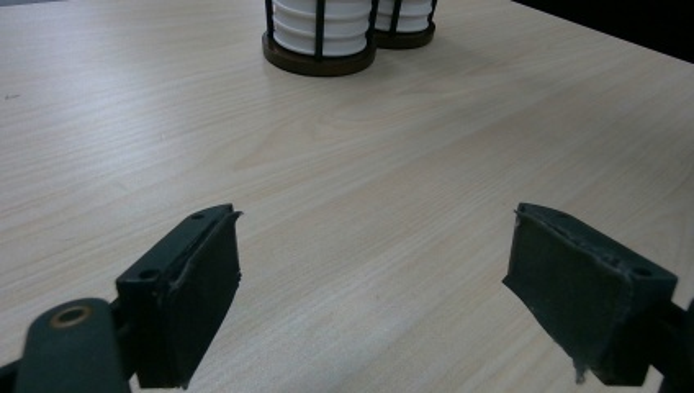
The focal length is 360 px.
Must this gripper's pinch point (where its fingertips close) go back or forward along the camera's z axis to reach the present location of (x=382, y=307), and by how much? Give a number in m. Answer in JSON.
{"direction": "forward", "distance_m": 0.040}

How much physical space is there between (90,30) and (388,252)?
0.36m

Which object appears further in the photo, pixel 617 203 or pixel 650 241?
pixel 617 203

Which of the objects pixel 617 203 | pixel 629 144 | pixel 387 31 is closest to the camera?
pixel 617 203

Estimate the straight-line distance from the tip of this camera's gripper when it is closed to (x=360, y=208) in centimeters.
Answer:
8.2

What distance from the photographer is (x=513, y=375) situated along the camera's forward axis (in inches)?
5.37

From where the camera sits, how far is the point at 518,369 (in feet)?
0.46

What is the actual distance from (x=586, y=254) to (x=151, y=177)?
207 mm

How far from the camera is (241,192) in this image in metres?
0.20

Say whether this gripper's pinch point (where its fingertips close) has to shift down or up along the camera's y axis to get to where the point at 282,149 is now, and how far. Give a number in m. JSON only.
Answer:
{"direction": "up", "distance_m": 0.038}

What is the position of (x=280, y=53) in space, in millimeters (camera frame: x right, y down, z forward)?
(-56, -122, 300)

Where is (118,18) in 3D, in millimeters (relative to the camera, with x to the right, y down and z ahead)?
(-234, -183, 361)

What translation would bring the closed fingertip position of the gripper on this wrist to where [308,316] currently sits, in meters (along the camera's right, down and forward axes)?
(-0.026, 0.042, 0.034)

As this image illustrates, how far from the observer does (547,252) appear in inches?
3.21

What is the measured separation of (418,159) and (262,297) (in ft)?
0.43

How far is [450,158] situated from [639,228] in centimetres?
11.3

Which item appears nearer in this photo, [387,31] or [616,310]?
[616,310]

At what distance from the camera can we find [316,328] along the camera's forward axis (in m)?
0.14

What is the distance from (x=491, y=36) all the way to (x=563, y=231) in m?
0.40

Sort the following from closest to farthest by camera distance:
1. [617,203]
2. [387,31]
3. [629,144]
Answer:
[617,203]
[629,144]
[387,31]

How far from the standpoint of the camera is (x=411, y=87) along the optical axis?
11.96 inches

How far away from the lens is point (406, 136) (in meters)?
0.25

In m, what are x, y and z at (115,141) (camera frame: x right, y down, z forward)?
(-0.145, -0.035, 0.221)

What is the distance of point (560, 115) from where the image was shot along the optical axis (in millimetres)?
290

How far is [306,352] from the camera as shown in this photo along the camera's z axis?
137mm

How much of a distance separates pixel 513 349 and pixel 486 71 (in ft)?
0.91

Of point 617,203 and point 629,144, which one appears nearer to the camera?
point 617,203
